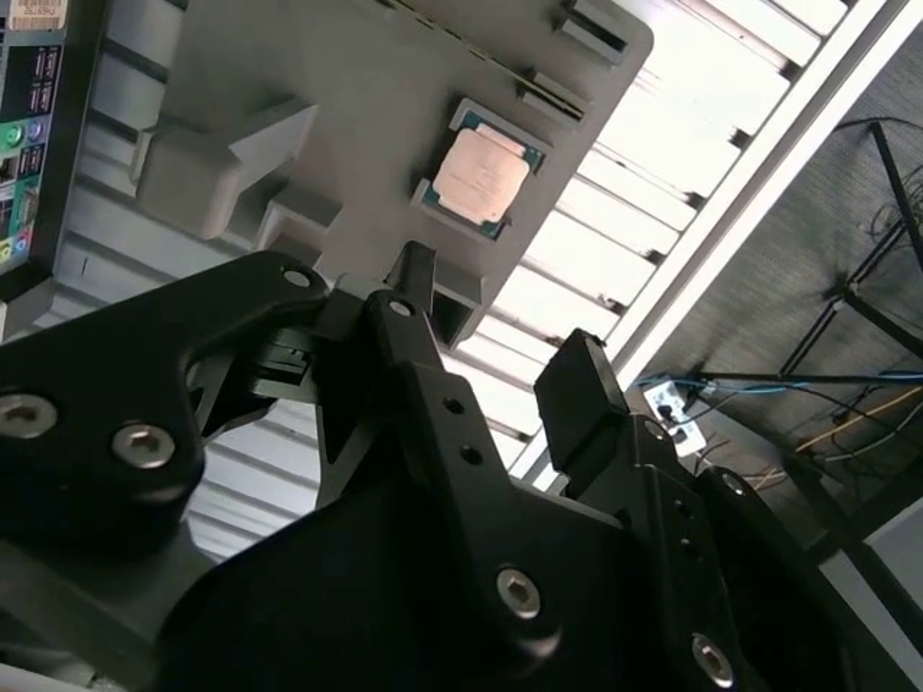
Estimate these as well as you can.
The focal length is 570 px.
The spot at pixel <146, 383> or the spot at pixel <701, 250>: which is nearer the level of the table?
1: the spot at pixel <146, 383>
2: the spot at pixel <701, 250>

2

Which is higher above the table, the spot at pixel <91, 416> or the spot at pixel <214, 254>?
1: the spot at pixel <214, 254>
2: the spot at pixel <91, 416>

2

